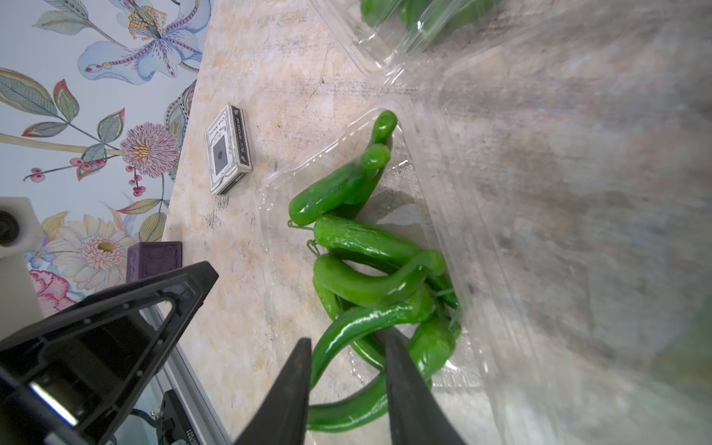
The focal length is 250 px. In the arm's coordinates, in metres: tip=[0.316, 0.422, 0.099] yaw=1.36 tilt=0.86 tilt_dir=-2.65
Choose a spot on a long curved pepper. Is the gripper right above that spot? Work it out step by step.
Long curved pepper: pixel (358, 321)
Where the gripper would land: (393, 332)
Gap right in the image ≈ -0.019 m
Gap up in the image ≈ 0.003 m
Image right, in the arm's axes = (cos(yaw), sin(yaw)) = (cos(1.36), sin(1.36)) = (0.209, 0.978)
Image up, in the arm's axes = (-sin(yaw), cos(yaw)) = (-0.978, 0.209)
Move = gap right × image right + gap up × image up = -0.019 × (0.209, 0.978) + 0.003 × (-0.978, 0.209) = (-0.007, -0.018) m
Target = tip + move = (0.316, 0.422) + (-0.007, -0.018) = (0.309, 0.404) m
Length of the move = √((-0.007)² + (-0.018)²) = 0.019 m
Lined up (within 0.02 m)? 0.019 < 0.02, so yes
